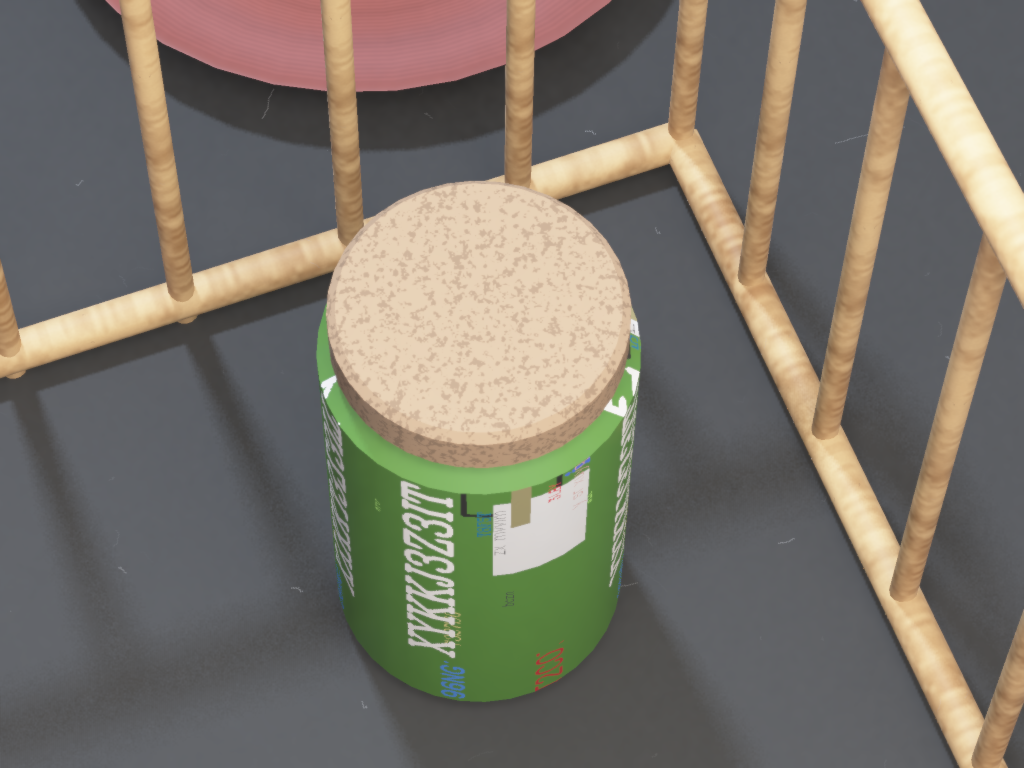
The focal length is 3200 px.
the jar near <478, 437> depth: 28 inches
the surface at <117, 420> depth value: 34 inches
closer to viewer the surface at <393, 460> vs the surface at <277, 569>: The surface at <393, 460>
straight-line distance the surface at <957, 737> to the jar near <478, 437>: 7 inches
